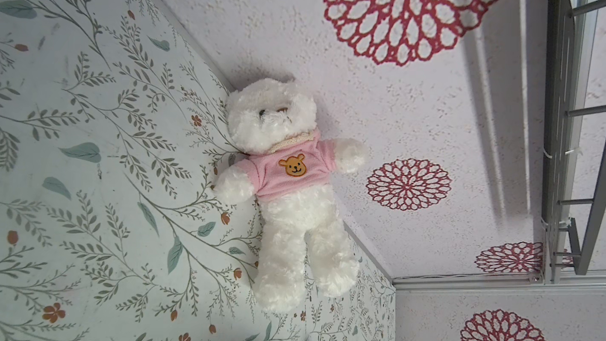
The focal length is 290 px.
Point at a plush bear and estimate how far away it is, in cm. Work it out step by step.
Position in the image: (286, 171)
Edge pixels: (281, 311), (295, 83)
Size in pixels = sqrt((295 - 281)^2 + (311 - 83)^2) = 228 px
Actual size ≈ 29.2 cm
Distance from the camera = focal length * actual size / size in pixels = 290 * 29.2 / 228 = 37.1 cm
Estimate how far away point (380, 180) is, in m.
0.60
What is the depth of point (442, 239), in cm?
74.3
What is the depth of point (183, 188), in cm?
34.4
